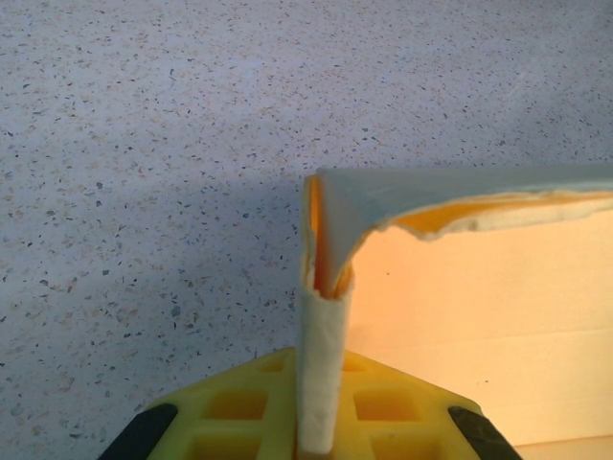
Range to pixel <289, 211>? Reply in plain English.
Roughly 0.213 meters from the viewpoint.
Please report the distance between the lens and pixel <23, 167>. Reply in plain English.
Approximately 0.197 meters.
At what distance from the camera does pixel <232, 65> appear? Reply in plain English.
0.270 meters from the camera.
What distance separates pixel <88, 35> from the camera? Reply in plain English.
Approximately 0.259 meters.
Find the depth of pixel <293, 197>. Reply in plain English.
That's 0.218 meters.
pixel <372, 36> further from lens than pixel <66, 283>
Yes
